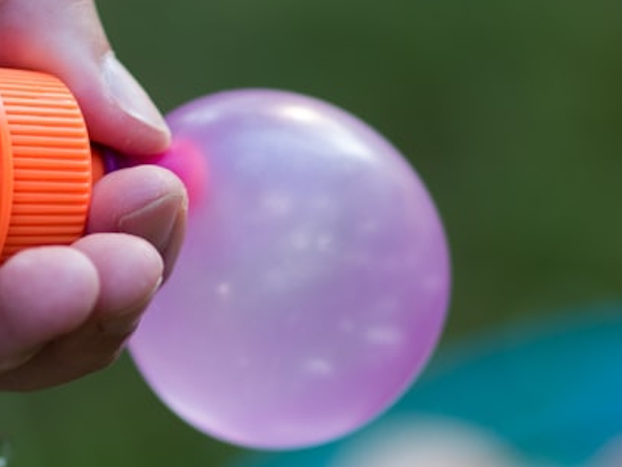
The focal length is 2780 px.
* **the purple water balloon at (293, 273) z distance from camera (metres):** 0.512
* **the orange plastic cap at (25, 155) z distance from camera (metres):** 0.474
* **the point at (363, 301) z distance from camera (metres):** 0.516
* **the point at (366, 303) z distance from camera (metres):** 0.517
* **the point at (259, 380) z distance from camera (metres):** 0.517
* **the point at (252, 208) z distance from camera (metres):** 0.513
